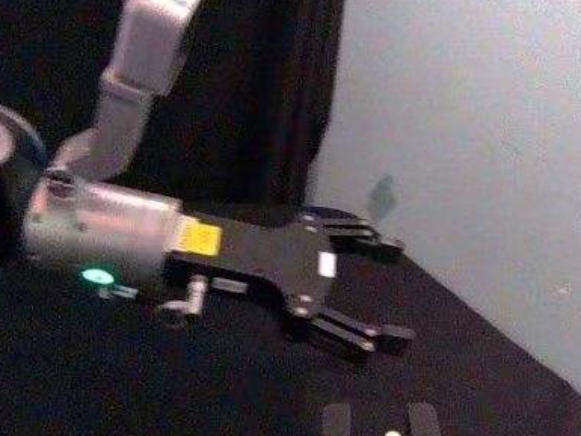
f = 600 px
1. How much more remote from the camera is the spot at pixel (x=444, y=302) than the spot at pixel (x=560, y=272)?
10.8 centimetres behind.
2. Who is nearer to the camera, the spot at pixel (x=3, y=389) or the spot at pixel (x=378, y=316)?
I'd say the spot at pixel (x=3, y=389).
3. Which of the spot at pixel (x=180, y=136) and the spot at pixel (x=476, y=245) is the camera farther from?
The spot at pixel (x=180, y=136) sits farther back.
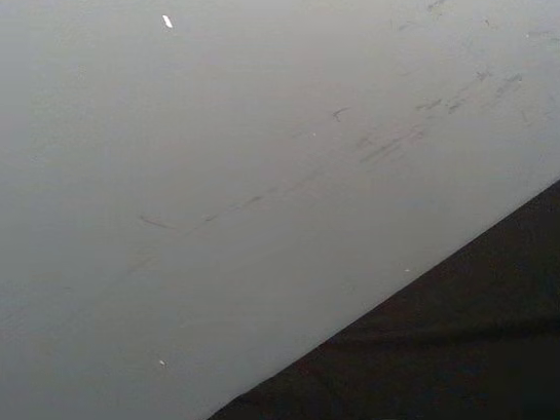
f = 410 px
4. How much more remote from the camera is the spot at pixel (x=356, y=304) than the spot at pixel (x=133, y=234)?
6.2 centimetres behind.
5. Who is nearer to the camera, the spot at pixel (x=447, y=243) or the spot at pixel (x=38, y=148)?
I'd say the spot at pixel (x=38, y=148).
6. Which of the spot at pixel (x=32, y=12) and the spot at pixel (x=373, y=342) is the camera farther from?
The spot at pixel (x=373, y=342) sits farther back.
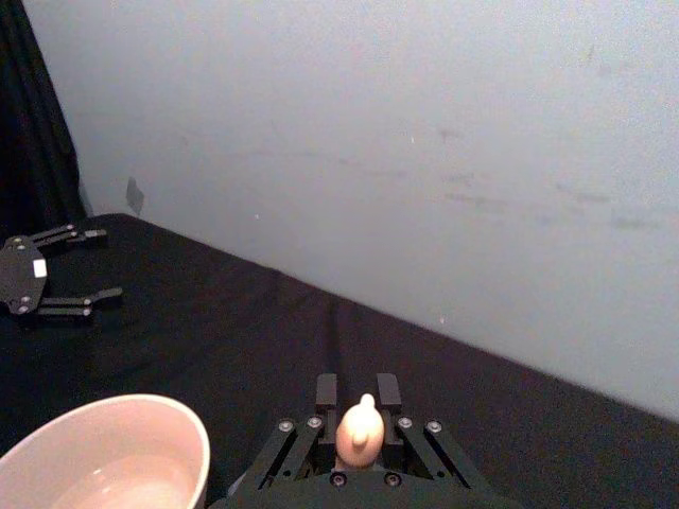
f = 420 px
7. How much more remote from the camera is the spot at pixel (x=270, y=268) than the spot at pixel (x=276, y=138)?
9.3 centimetres behind.
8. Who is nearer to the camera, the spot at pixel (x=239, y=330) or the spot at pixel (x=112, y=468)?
I'd say the spot at pixel (x=112, y=468).
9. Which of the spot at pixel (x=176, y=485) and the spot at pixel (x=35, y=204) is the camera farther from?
The spot at pixel (x=35, y=204) sits farther back.
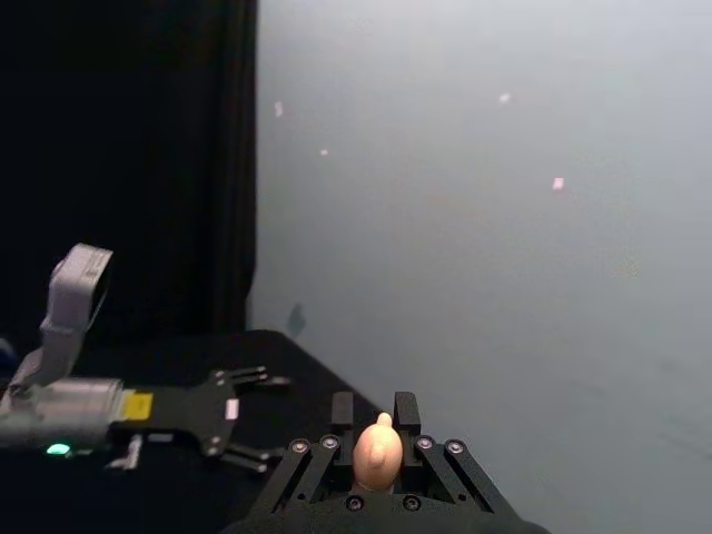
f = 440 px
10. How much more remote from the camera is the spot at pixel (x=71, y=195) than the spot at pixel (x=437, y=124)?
29.9 centimetres behind.
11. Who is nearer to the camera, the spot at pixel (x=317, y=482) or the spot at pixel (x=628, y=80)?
I'd say the spot at pixel (x=317, y=482).
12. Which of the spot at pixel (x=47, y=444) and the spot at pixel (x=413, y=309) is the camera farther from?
The spot at pixel (x=413, y=309) sits farther back.
